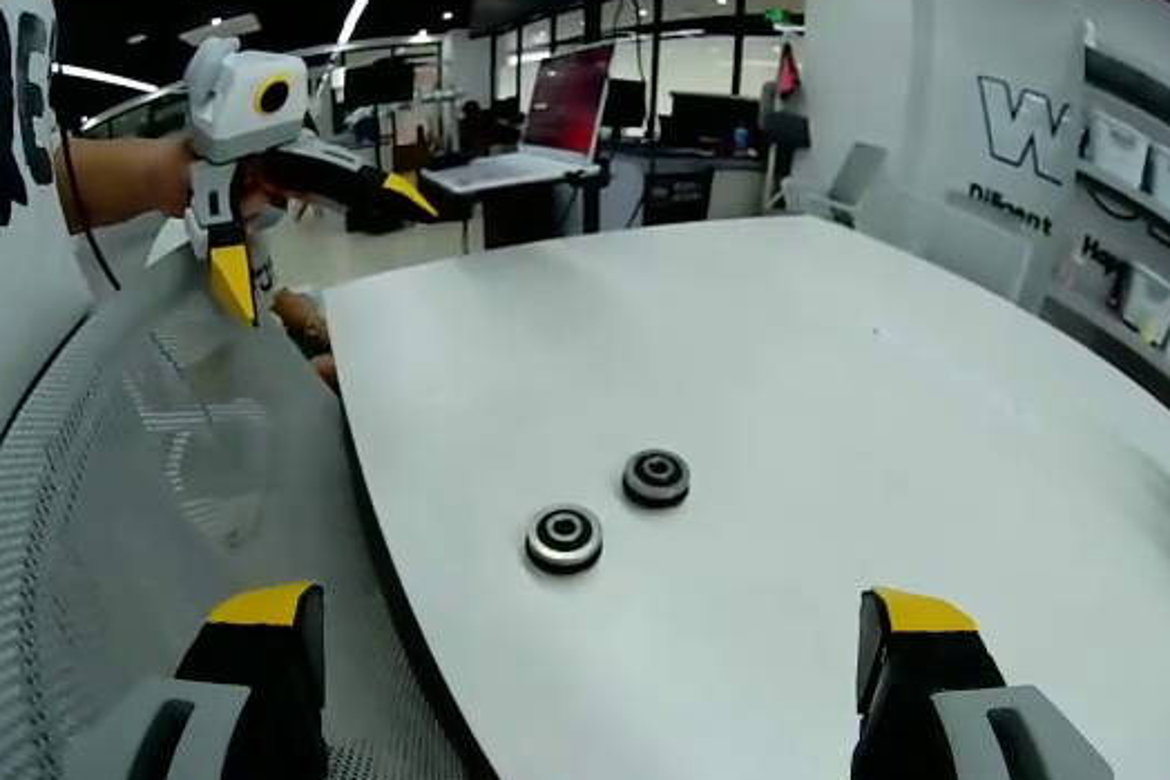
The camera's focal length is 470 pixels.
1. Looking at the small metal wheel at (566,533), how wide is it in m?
0.042
